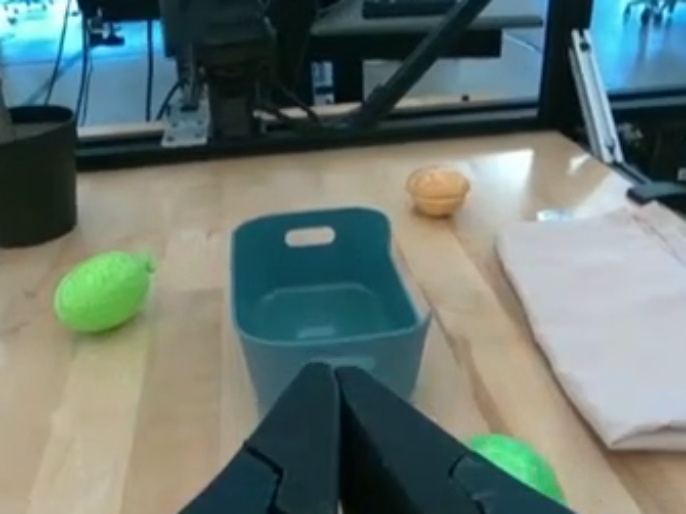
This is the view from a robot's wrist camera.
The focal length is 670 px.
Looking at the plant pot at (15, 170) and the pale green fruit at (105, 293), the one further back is the plant pot.
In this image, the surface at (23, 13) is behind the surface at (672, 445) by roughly 159.5 inches.
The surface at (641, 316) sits 16.4 inches from the camera.
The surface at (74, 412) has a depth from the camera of 14.4 inches.
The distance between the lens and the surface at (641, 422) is 12.7 inches.
